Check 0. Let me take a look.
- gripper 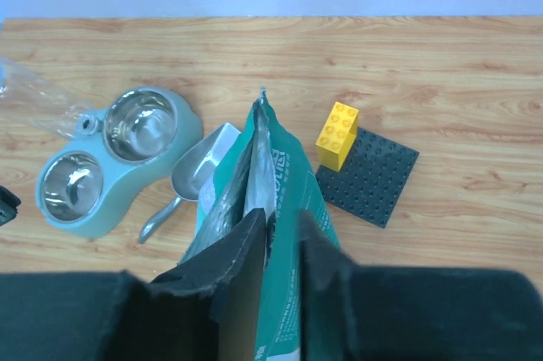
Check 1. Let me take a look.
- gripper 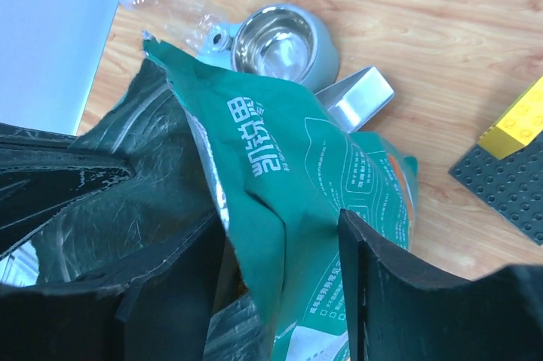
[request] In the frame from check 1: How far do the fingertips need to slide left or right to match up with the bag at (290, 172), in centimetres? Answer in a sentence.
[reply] Laterally, the bag at (290, 172) lies away from the gripper tips by 0.6 centimeters right.
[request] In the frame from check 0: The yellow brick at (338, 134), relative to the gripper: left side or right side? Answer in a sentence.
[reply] The lateral correction needed for the yellow brick at (338, 134) is to the right.
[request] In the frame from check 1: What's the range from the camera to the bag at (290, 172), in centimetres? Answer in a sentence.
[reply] The bag at (290, 172) sits 12.8 centimeters from the camera.
